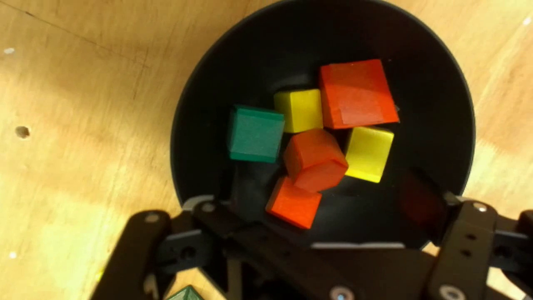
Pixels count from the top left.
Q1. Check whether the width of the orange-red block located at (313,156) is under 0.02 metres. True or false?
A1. False.

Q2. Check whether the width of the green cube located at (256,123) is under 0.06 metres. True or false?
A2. True.

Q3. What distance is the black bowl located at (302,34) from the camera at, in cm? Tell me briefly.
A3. The depth of the black bowl located at (302,34) is 18.2 centimetres.

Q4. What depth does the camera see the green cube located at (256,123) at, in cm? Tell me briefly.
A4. The green cube located at (256,123) lies at roughly 19.3 centimetres from the camera.

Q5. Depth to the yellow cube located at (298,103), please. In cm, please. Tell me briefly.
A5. The depth of the yellow cube located at (298,103) is 19.9 centimetres.

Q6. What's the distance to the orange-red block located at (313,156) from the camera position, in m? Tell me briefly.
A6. The orange-red block located at (313,156) has a depth from the camera of 0.194 metres.

